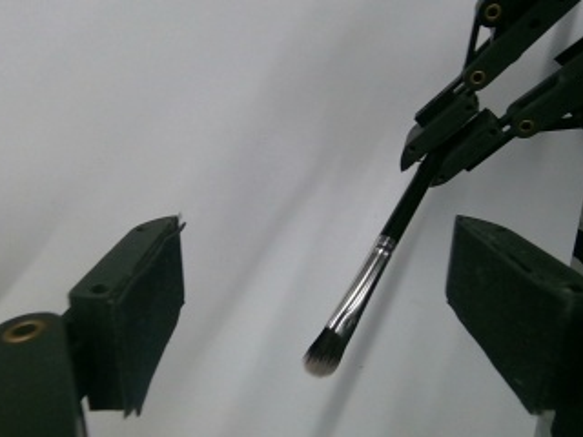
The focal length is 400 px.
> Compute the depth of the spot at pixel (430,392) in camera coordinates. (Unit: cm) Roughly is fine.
It's 20 cm away.
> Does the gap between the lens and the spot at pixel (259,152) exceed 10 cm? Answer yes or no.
yes
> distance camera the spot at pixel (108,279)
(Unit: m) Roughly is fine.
0.07 m or so.
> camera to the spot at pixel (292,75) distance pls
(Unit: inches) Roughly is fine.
Approximately 11 in.
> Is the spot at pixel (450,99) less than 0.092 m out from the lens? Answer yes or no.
no
